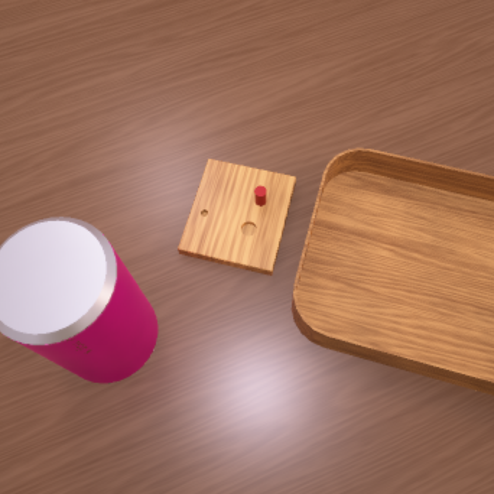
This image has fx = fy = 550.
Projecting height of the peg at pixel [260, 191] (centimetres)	1.6
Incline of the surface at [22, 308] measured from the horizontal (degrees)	0
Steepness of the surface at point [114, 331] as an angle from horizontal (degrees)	90
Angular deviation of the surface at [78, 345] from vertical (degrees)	0
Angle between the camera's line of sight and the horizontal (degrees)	68
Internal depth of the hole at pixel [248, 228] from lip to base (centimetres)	0.5
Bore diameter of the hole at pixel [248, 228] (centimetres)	1.1
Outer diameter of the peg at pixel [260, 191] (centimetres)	0.9
